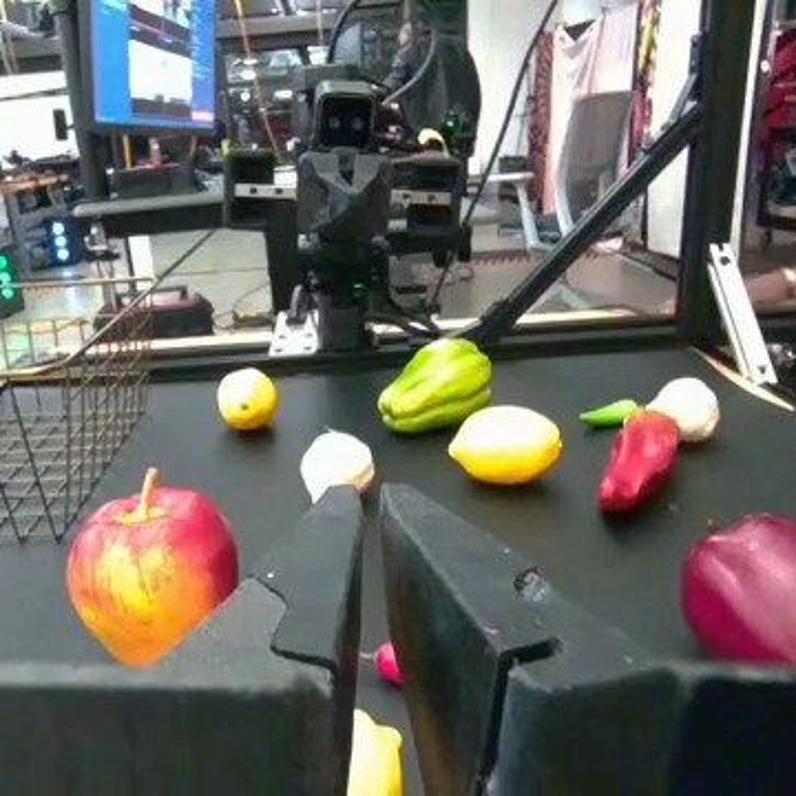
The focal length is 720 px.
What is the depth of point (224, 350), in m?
0.766
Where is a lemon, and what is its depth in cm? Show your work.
Pixel: (507, 443)
Endpoints: (449, 445), (560, 445)
Size in pixels = 560 − 449 = 111 px
Physical size ≈ 7.1 cm
Distance from the camera = focal length × physical size ÷ size in pixels = 720 × 7.1 ÷ 111 = 46.1 cm
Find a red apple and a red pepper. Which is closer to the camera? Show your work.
Red apple: pixel (153, 562), depth ≈ 31.1 cm
Red pepper: pixel (644, 443), depth ≈ 45.7 cm
Compare the depths: 31.1 < 45.7
Closer: red apple
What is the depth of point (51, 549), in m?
0.438
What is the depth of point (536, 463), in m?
0.466
